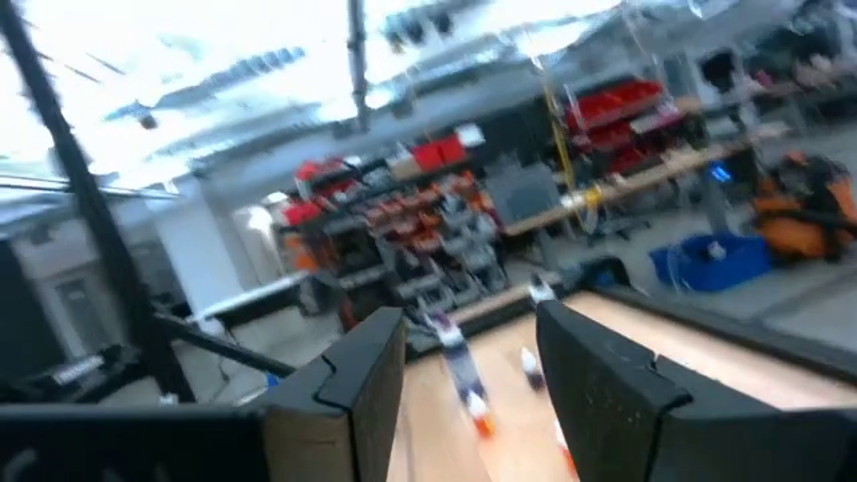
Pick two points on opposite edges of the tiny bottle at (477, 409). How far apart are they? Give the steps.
Actual size ≈ 5.2 cm
Opposite edges: (471, 392), (489, 437)
Size in the image = √((489 − 471)² + (437 − 392)²) = 48 px
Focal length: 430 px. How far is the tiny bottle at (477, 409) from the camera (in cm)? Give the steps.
Depth = focal length × actual size ÷ size in the image = 430 × 5.2 ÷ 48 = 46.6 cm
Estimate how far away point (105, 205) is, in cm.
65.5
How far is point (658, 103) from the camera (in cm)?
354.3
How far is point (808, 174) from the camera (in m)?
2.212
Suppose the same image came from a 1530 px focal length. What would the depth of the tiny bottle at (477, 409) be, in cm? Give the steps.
Depth = focal length × actual size ÷ size in the image = 1530 × 5.2 ÷ 48 = 165.8 cm
